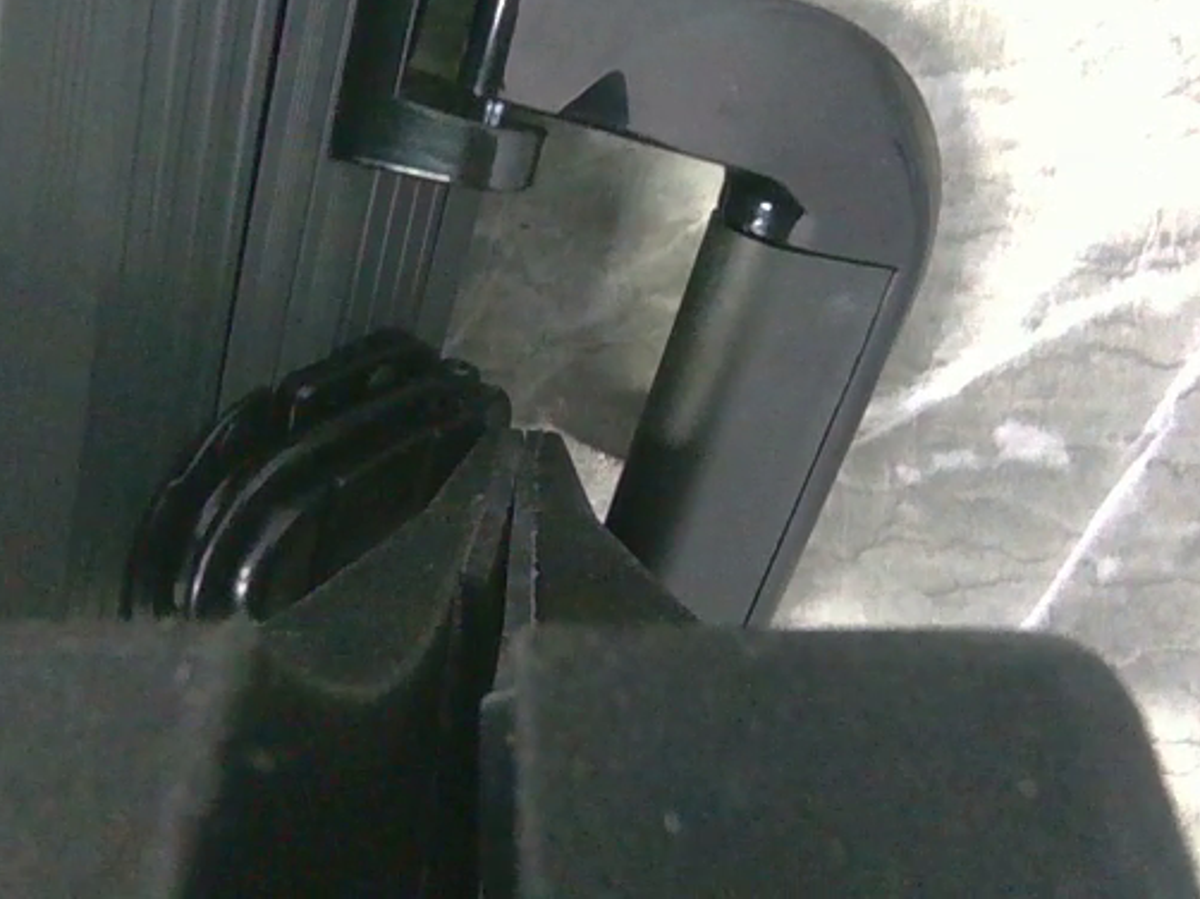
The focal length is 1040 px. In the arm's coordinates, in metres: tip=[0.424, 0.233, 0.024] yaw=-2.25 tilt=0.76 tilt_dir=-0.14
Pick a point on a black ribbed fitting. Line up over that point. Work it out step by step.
Black ribbed fitting: pixel (295, 505)
Going straight down, the gripper lands at: (560, 422)
Offset right in the picture ≈ -0.002 m
Offset up in the picture ≈ 0.009 m (measured parallel to the ground, though from here the point appears below the landing spot)
Picture right, in the arm's axes = (cos(yaw), sin(yaw)) = (cos(-2.25), sin(-2.25)) = (-0.628, -0.778)
Picture up, in the arm's axes = (-sin(yaw), cos(yaw)) = (0.778, -0.628)
Move = offset right × picture right + offset up × picture up = -0.002 × (-0.628, -0.778) + 0.009 × (0.778, -0.628) = (0.008, -0.004) m
New position = tip + move = (0.424, 0.233) + (0.008, -0.004) = (0.432, 0.229) m
Length of the move = √(0.008² + (-0.004)²) = 0.009 m
Lined up already (within 0.02 m)? 0.009 < 0.02, so yes
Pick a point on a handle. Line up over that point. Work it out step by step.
Handle: pixel (773, 254)
Going straight down, the gripper lands at: (560, 422)
Offset right in the picture ≈ 0.038 m
Offset up in the picture ≈ 0.032 m
Picture right, in the arm's axes = (cos(yaw), sin(yaw)) = (cos(-2.25), sin(-2.25)) = (-0.628, -0.778)
Picture up, in the arm's axes = (-sin(yaw), cos(yaw)) = (0.778, -0.628)
Move = offset right × picture right + offset up × picture up = 0.038 × (-0.628, -0.778) + 0.032 × (0.778, -0.628) = (0.001, -0.050) m
New position = tip + move = (0.424, 0.233) + (0.001, -0.050) = (0.425, 0.183) m
Length of the move = √(0.001² + (-0.050)²) = 0.050 m
Lined up already (within 0.02 m)? 0.050 ≥ 0.02, so no
